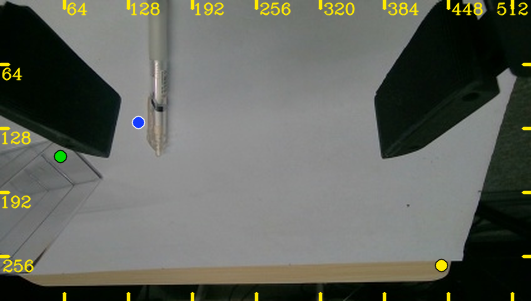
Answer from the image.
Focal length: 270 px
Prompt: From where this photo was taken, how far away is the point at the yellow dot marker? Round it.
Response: Around 0.35m.

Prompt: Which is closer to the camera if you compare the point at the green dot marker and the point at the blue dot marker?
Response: The point at the blue dot marker.

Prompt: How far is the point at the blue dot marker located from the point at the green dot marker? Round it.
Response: Around 0.11m.

